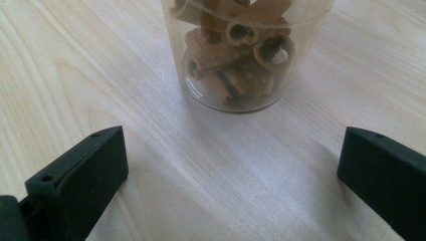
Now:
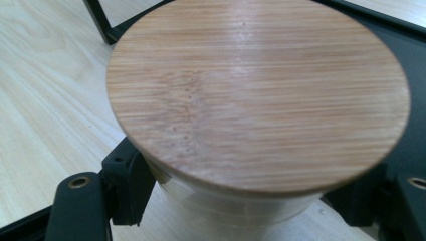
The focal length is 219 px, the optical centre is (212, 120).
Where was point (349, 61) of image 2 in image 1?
out of view
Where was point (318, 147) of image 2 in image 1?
out of view
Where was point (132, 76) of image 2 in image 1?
out of view
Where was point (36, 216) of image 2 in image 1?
on the gripper
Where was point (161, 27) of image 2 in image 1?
out of view
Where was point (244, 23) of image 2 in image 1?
out of view
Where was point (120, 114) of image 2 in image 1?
out of view
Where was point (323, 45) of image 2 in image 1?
out of view
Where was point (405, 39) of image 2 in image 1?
out of view
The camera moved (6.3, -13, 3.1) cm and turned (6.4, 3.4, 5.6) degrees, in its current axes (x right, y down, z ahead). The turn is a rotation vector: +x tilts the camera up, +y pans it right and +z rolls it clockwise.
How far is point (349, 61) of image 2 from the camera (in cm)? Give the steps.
Same point in image 1: out of view, so can't triangulate
Estimated depth: about 5.7 cm
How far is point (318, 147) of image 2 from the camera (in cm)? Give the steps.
Same point in image 1: out of view, so can't triangulate
Estimated depth: about 4.4 cm
